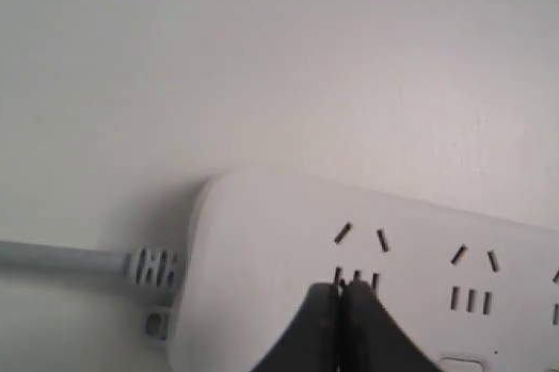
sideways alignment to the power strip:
0.073 meters to the right
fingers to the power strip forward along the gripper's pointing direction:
0.055 meters
